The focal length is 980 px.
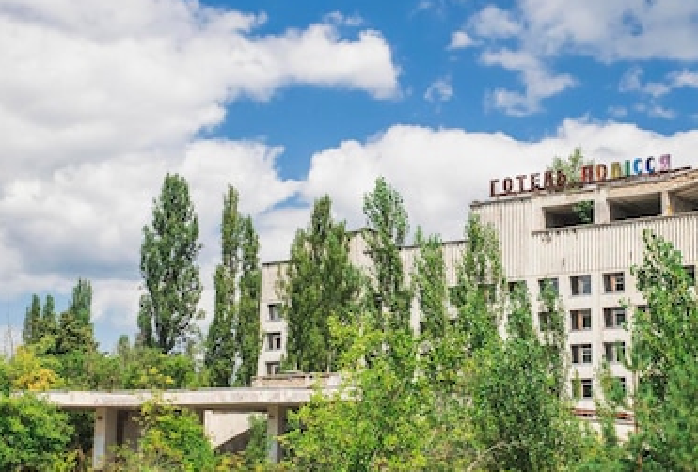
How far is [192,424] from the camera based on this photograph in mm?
28188

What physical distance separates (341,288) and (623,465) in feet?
93.9

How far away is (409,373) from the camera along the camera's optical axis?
13749 mm

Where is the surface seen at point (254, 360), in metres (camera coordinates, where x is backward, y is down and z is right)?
(-45.10, 5.72, -4.32)

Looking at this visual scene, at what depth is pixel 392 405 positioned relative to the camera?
13.3 metres

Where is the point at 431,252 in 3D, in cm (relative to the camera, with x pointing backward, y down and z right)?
(-3652, 64, 311)

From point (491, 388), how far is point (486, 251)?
882 inches

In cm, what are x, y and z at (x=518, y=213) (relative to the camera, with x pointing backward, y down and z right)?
(-4618, -107, 805)

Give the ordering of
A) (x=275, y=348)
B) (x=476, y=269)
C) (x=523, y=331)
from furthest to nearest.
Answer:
(x=275, y=348)
(x=476, y=269)
(x=523, y=331)

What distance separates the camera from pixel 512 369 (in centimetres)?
1733

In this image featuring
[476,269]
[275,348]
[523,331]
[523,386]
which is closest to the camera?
[523,386]

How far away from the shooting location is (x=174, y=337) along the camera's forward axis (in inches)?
1755

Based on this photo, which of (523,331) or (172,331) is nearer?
(523,331)

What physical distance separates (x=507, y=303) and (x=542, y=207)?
823 cm

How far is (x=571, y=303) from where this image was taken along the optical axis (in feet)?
144

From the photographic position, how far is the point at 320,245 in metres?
43.8

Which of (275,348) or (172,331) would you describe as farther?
(275,348)

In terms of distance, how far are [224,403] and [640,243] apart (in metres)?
19.2

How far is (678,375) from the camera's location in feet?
45.2

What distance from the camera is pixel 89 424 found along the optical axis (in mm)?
38735

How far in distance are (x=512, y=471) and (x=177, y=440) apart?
13.7 meters

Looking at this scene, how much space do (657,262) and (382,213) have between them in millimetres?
20707

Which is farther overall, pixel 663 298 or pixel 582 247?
pixel 582 247
